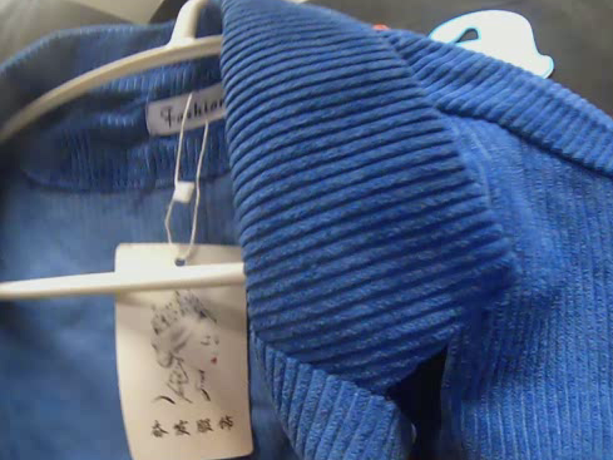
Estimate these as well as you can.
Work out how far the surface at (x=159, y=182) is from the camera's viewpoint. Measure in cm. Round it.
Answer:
16cm.
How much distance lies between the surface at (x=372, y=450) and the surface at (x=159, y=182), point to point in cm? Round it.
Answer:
14cm.
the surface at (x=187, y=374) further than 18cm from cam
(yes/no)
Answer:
No.
